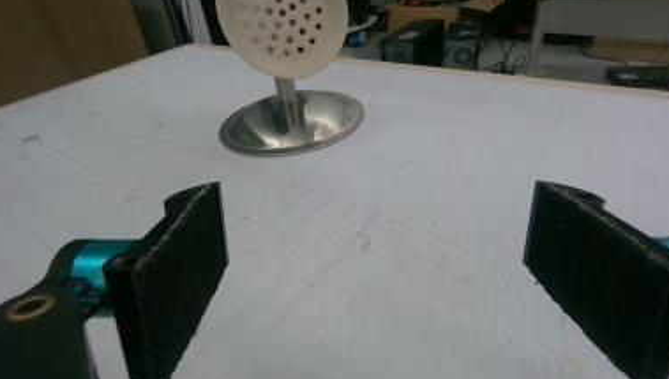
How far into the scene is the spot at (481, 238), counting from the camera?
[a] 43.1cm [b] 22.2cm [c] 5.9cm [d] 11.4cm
[b]
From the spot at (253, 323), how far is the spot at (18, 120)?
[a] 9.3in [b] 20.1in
[b]
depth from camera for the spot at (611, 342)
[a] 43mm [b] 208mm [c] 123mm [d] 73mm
[d]
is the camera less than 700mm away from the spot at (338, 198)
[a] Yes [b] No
[a]
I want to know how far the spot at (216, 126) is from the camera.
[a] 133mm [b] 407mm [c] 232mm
[b]
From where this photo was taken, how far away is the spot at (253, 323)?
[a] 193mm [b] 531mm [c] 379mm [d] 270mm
[a]
